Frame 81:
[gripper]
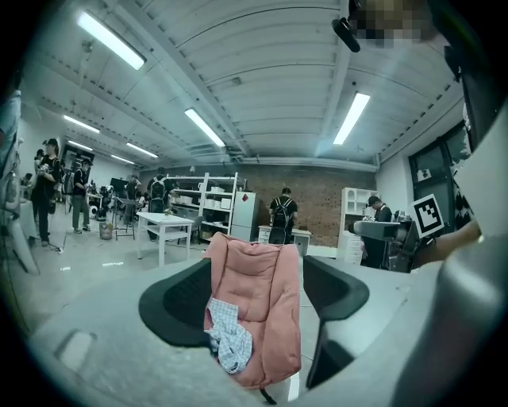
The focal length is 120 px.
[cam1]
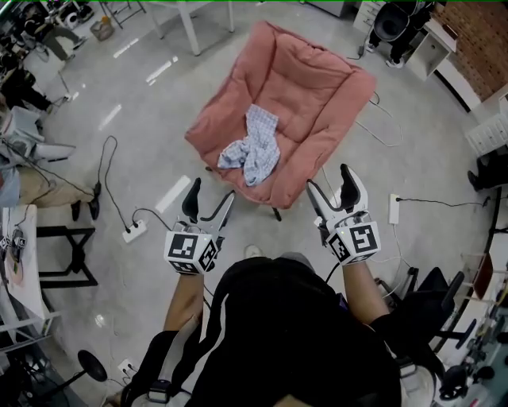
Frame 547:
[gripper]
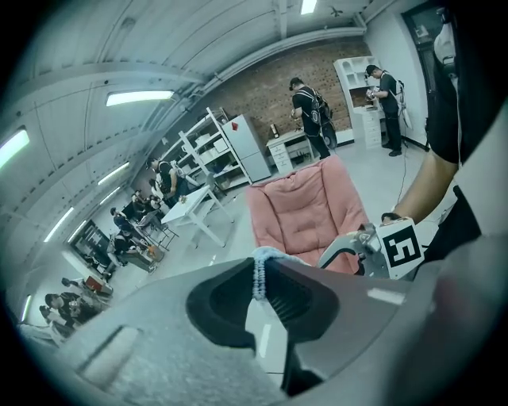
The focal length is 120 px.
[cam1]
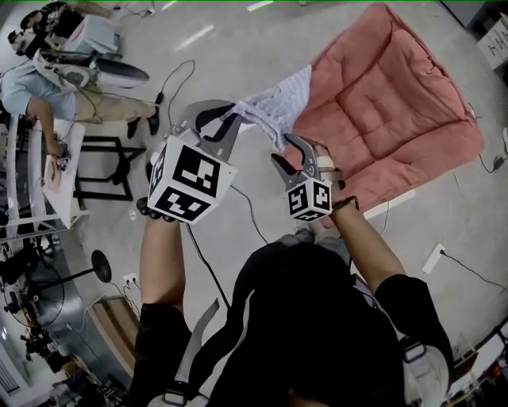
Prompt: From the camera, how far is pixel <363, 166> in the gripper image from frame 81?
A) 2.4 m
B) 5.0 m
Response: A

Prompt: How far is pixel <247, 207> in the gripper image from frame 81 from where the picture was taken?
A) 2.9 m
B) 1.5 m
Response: A

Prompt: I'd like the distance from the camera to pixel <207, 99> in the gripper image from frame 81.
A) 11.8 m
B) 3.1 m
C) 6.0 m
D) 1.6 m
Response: D

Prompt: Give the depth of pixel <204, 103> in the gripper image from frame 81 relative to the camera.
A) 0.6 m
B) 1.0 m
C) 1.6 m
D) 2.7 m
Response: C

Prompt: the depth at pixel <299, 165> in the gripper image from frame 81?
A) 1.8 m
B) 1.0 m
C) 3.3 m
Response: C

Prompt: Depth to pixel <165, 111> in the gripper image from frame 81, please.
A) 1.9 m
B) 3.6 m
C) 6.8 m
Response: A

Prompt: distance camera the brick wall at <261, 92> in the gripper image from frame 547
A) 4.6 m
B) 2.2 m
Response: B

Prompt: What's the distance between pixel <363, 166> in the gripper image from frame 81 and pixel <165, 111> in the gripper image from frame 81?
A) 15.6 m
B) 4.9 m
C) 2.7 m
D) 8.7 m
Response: B

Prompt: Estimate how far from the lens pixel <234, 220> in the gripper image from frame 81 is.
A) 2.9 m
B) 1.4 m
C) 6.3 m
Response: A

